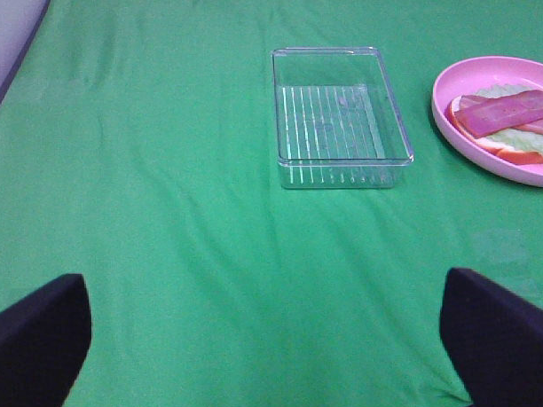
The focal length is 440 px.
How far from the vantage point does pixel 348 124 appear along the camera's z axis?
0.522 m

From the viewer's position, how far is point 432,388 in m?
0.345

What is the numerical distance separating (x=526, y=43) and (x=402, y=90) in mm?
234

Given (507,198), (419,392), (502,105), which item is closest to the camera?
(419,392)

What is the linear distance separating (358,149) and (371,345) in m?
0.222

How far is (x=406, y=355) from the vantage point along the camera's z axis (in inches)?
14.14

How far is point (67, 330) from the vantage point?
0.108 meters

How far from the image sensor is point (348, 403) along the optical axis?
13.20 inches

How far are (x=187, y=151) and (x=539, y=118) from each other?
39.6cm

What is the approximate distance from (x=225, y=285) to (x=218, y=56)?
0.346 meters

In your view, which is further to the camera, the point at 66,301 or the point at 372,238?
the point at 372,238

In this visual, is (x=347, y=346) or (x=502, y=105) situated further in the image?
(x=502, y=105)

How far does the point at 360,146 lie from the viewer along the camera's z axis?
0.500m

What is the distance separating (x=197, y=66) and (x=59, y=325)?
52.6 cm

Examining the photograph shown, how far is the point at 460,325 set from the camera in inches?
4.48

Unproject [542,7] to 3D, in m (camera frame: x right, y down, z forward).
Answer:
(0.439, -0.318, 0.708)

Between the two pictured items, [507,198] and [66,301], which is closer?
[66,301]

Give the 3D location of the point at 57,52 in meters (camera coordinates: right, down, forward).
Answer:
(-0.290, -0.205, 0.588)

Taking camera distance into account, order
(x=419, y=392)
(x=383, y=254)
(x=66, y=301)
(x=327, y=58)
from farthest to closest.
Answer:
(x=327, y=58)
(x=383, y=254)
(x=419, y=392)
(x=66, y=301)

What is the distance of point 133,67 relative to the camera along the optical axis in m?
0.573

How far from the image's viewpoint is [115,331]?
1.186 ft

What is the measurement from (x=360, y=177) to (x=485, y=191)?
133 mm

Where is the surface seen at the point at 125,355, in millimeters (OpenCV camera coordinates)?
(-115, 119, 350)
